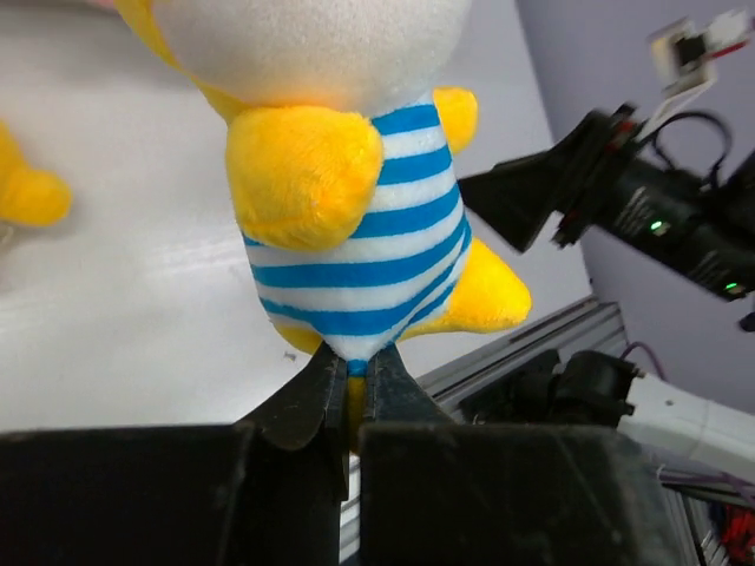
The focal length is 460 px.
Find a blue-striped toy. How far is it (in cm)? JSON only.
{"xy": [368, 260], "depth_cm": 11.4}
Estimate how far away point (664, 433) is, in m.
0.450
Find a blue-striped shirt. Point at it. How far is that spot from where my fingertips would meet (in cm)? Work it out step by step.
Where the fingertips would meet: pixel (362, 340), depth ≈ 14.9 cm
Blue-striped shirt: pixel (360, 291), depth ≈ 11.6 cm
Forward = object depth - fingertip depth = 11.6 - 14.9 = -3.3 cm
Right of the fingertips ≈ 0.1 cm
Down from the fingertips ≈ -1.6 cm
Total distance = √(forward² + right² + down²) = √((-3.3)² + 0.1² + (-1.6)²) = 3.7 cm
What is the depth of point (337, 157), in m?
0.091
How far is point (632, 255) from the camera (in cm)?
73.2
